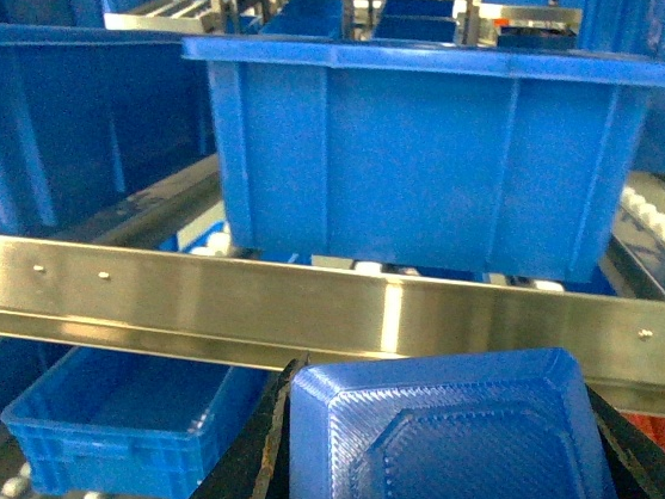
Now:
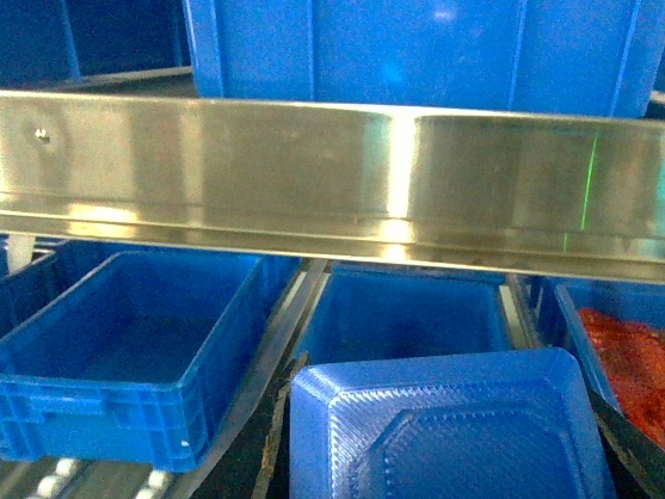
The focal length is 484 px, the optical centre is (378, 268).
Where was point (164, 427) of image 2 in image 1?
[182, 469]
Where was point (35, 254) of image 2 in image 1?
hidden
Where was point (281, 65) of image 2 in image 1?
[299, 213]
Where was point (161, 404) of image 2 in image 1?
[181, 450]
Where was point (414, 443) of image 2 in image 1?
moved
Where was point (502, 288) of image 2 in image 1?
hidden
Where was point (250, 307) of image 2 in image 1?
hidden
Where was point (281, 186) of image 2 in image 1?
[298, 320]
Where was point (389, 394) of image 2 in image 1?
moved
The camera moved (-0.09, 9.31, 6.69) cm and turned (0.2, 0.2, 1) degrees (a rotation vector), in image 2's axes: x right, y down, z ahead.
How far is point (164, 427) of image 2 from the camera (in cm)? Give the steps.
Match in image 1: (182, 469)
Lens distortion: small
Corrected for the turn = (182, 469) rotated by (-0.2, -0.2, -1) degrees = (183, 475)
Disparity in y = 475 - 427 = 48 px
Pixels from centre = 475 - 268 = 207 px
Depth = (focal length × move down - pixels from centre × move ahead) / disparity = (484 × 9.31 - 207 × 6.69) / 48 = (4506.04 - 1384.83) / 48 = 3121.21 / 48 = 65.0 cm
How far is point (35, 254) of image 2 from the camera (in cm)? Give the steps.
Match in image 1: hidden, so can't triangulate
Depth by eye ≈ 96.6 cm
